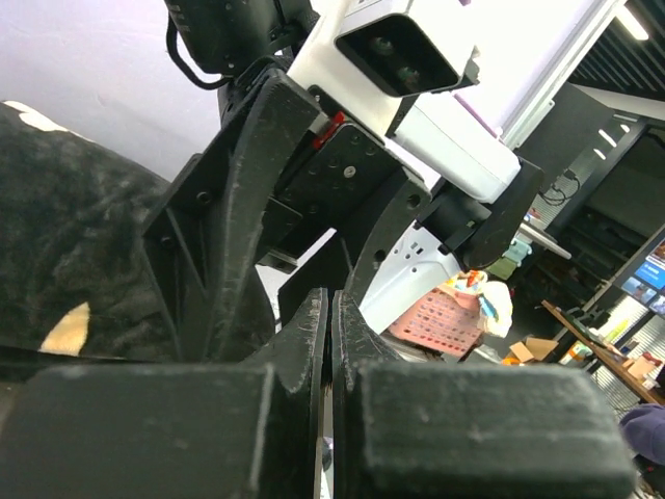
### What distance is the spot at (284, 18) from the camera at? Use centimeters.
About 21.8 cm from the camera.

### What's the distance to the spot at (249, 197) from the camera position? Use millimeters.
It's 154 mm away.

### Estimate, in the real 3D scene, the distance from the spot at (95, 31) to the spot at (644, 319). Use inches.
Best guess: 149.7 in.

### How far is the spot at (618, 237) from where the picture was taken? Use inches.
It's roughly 151.2 in from the lens.

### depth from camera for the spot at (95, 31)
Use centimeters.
Its depth is about 54.3 cm.

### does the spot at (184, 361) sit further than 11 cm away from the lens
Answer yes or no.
yes

